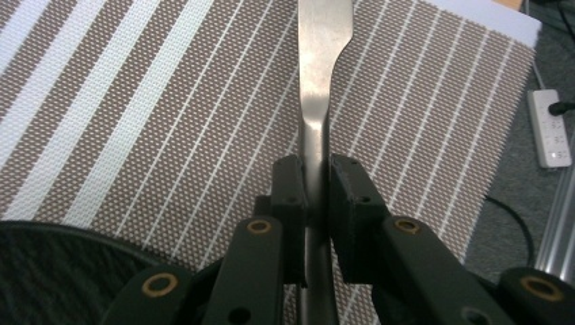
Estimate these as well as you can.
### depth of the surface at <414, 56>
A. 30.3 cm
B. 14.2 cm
B.

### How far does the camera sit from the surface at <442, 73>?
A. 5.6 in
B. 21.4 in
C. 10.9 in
A.

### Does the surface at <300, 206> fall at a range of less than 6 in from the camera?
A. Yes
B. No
A.

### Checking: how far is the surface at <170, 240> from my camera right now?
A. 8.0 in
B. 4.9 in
B.

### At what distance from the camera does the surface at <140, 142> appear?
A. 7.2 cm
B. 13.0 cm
B.

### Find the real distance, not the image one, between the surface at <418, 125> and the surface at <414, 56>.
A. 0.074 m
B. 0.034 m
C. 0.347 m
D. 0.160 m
B.

